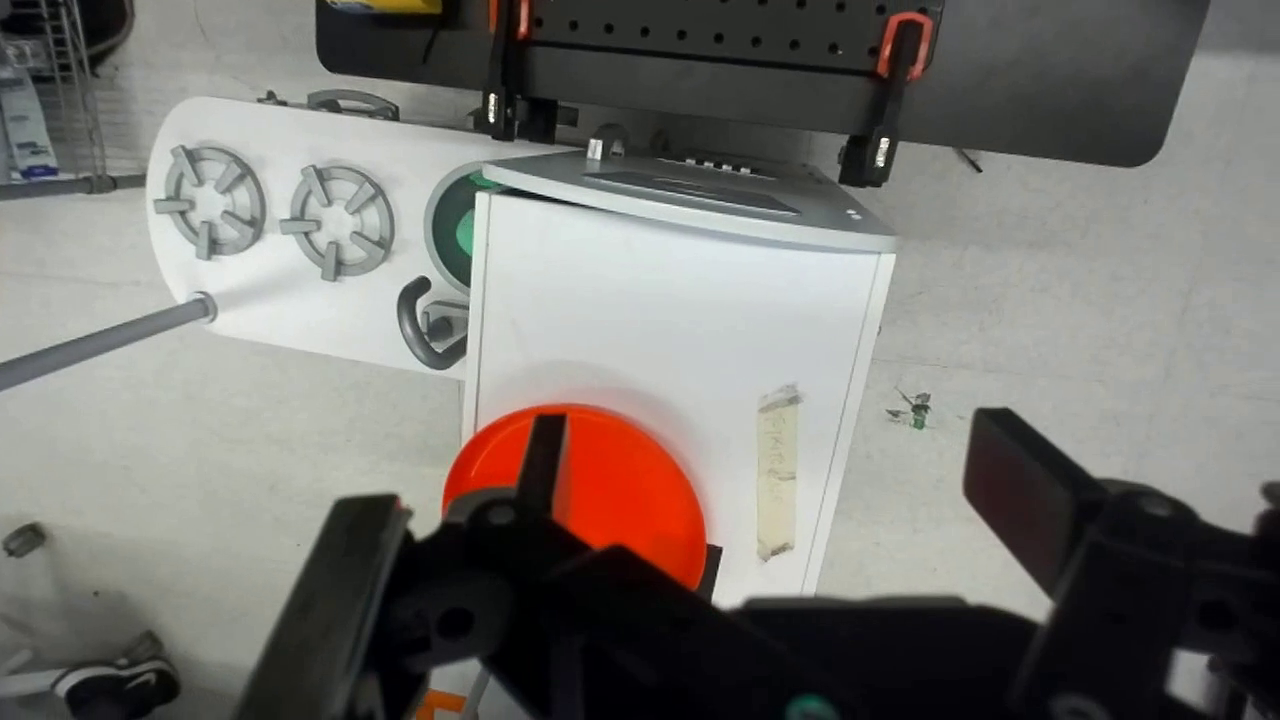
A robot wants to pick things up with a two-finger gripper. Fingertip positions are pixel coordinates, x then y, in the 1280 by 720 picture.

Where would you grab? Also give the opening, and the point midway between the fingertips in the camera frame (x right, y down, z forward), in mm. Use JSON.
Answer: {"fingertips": [[676, 236], [685, 182]], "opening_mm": 31, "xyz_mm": [25, -87, 424]}

